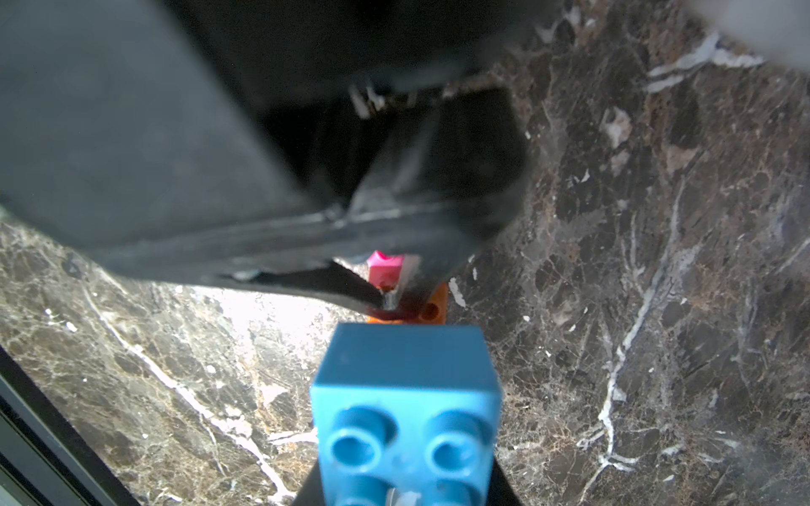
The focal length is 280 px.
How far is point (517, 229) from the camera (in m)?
0.14
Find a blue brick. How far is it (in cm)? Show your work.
Position in the image: (406, 388)
Endpoints: (313, 414), (499, 414)
Apparent size = 499 - 313 = 186 px
Actual size ≈ 3.2 cm
Distance = focal length · actual size / apparent size = 280 · 3.2 / 186 = 4.8 cm
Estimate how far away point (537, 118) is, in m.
0.13
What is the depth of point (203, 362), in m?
0.16
